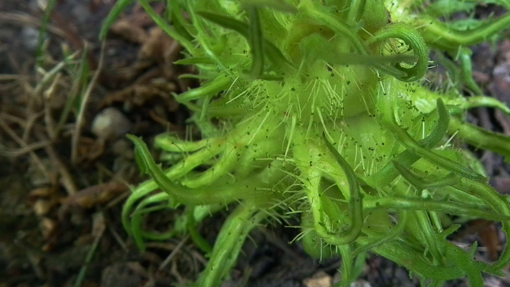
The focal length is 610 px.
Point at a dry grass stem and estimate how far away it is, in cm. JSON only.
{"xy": [84, 107], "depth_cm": 8.3}
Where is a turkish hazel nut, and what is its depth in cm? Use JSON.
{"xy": [330, 99], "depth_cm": 6.1}
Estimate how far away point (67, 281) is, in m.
0.075
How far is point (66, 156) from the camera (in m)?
0.082
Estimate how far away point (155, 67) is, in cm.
8.8
